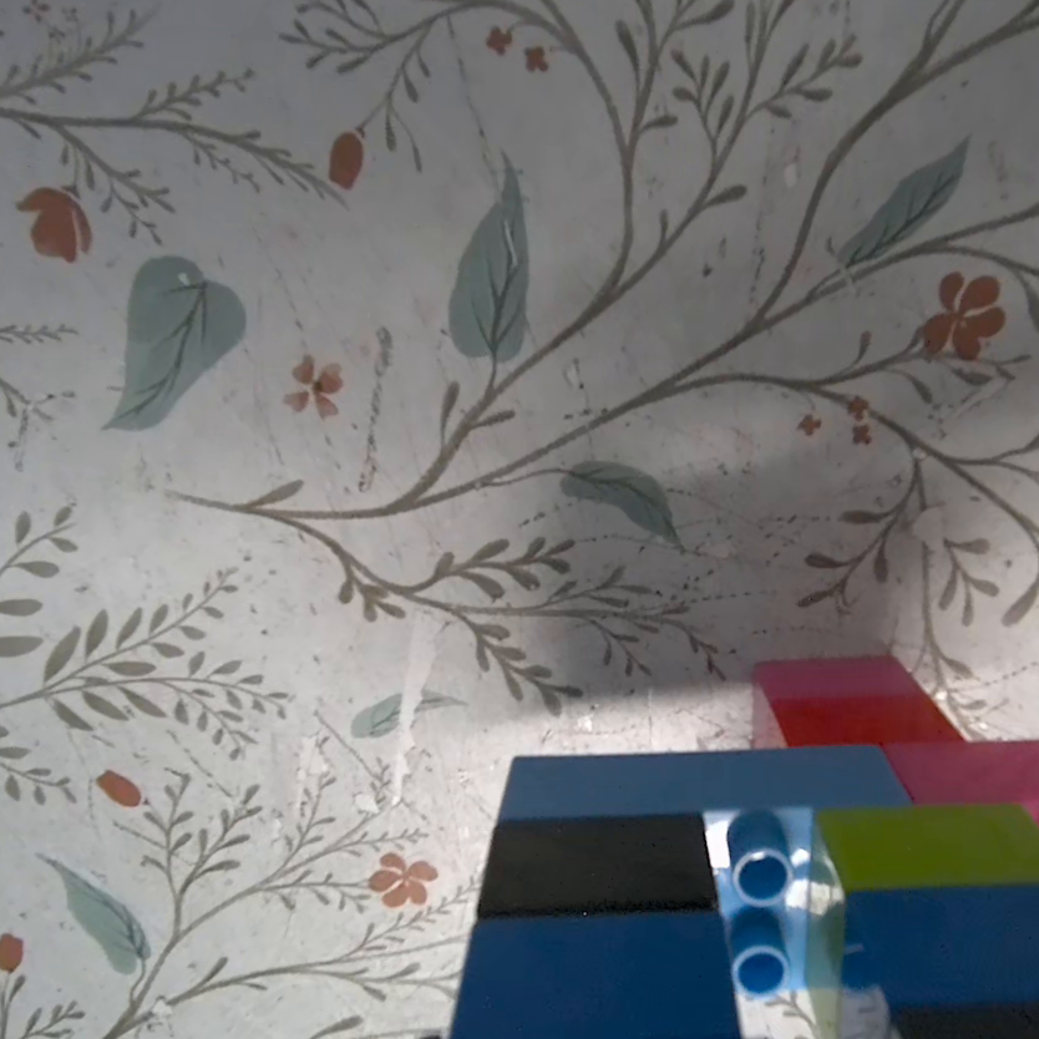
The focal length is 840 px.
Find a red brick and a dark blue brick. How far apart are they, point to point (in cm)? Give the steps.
Red brick: pixel (847, 708), depth ≈ 15.7 cm
Dark blue brick: pixel (599, 1002), depth ≈ 9.1 cm
Offset across the image ≈ 4.9 cm
Depth offset = 15.7 - 9.1 = 6.6 cm
Distance = √(offset across the image² + depth offset²) = √(4.9² + 6.6²) = 8.2 cm
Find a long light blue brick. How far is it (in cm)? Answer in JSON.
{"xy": [692, 779], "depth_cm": 13.2}
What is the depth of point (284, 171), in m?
0.149
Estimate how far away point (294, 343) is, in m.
0.157
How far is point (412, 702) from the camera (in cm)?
17.8
